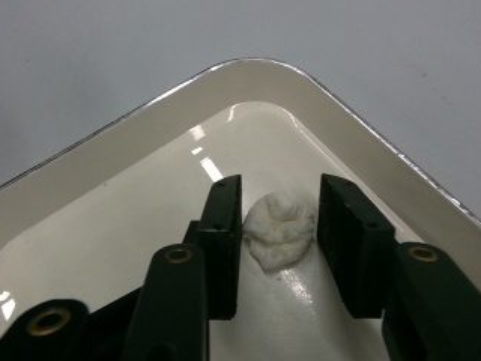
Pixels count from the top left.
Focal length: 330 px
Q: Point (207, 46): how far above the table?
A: roughly 0.000 meters
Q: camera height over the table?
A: roughly 0.111 meters
